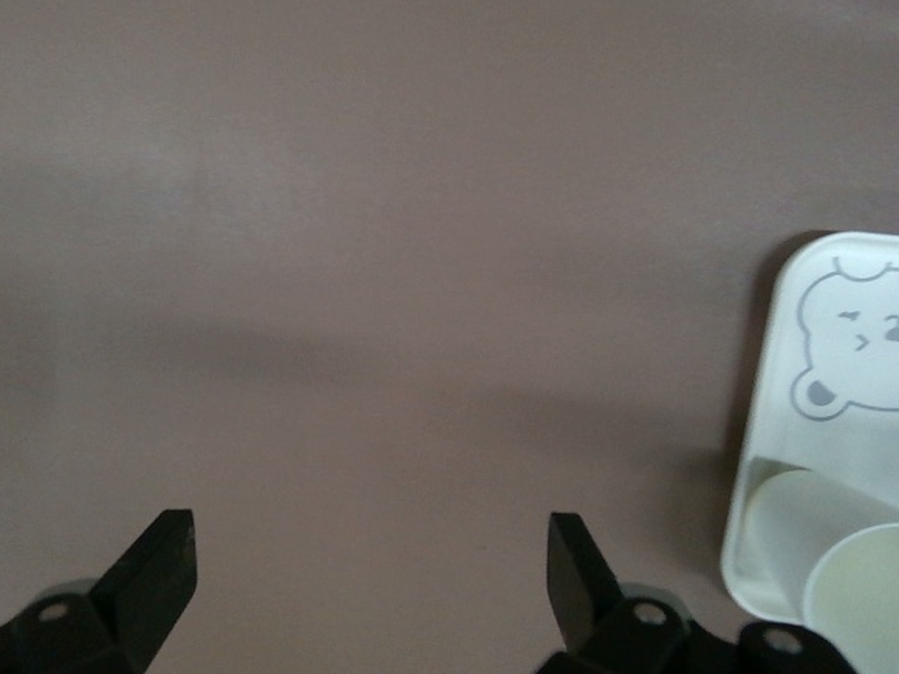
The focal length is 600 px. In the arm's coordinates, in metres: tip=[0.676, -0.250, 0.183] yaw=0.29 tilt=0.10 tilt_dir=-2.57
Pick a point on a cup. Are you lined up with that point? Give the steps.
Cup: pixel (825, 538)
Going straight down, the gripper lands at: (422, 385)
Offset right in the picture ≈ 0.184 m
Offset up in the picture ≈ -0.052 m
Picture right, in the arm's axes = (cos(yaw), sin(yaw)) = (cos(0.29), sin(0.29)) = (0.958, 0.286)
Picture up, in the arm's axes = (-sin(yaw), cos(yaw)) = (-0.286, 0.958)
Move = offset right · picture right + offset up · picture up = 0.184 · (0.958, 0.286) + (-0.052) · (-0.286, 0.958) = (0.191, 0.003) m
Goal = tip + move = (0.676, -0.250) + (0.191, 0.003) = (0.867, -0.247) m
Distance to move = √(0.191² + 0.003²) = 0.191 m
Lined up (within 0.02 m)? 0.191 ≥ 0.02, so no
